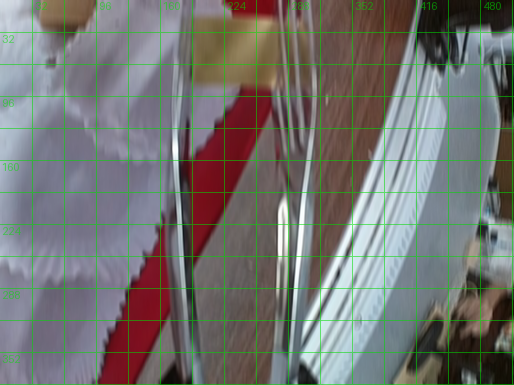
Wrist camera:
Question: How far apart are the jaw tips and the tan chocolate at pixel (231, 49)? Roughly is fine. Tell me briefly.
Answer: 10 cm.

